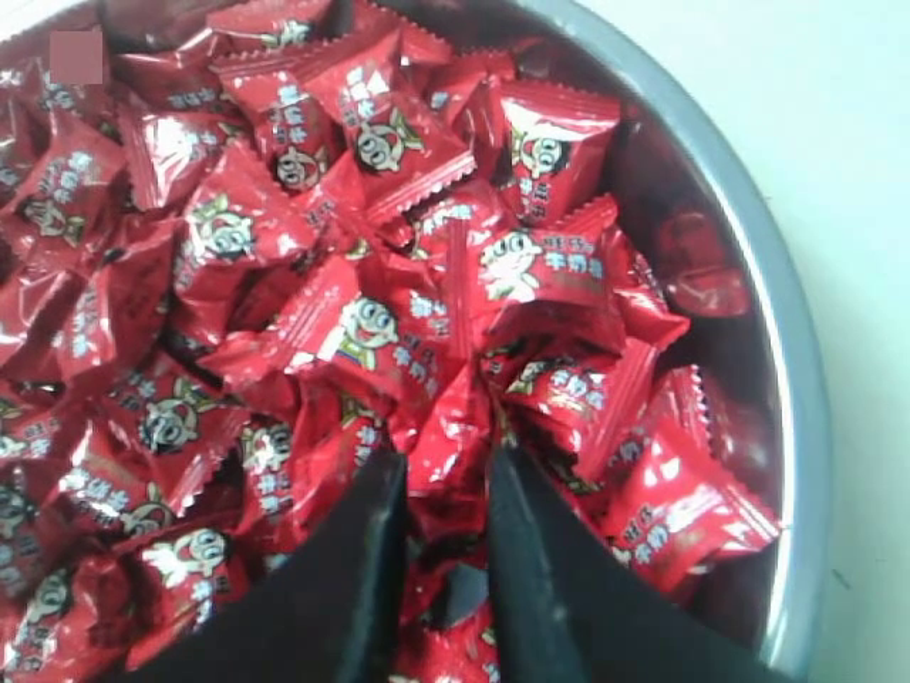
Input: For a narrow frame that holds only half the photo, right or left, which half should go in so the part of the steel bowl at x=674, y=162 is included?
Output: Right
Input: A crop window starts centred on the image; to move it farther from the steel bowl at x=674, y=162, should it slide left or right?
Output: Left
